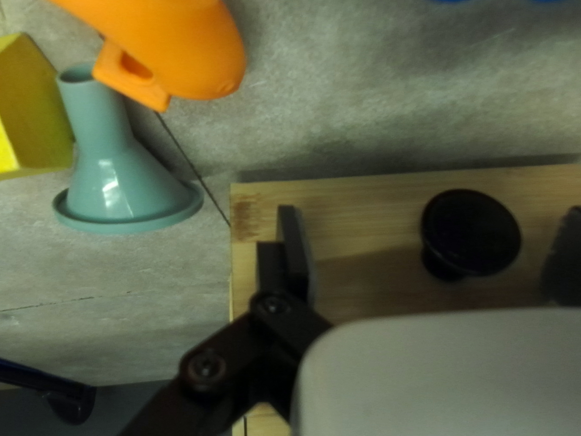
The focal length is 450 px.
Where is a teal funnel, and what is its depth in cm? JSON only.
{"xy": [111, 169], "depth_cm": 14.4}
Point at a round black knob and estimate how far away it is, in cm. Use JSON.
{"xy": [470, 231], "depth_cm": 15.3}
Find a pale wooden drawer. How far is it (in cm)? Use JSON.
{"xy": [357, 200], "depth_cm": 17.7}
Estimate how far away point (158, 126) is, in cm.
16.7
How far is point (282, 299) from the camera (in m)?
0.107
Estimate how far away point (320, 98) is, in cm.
15.9
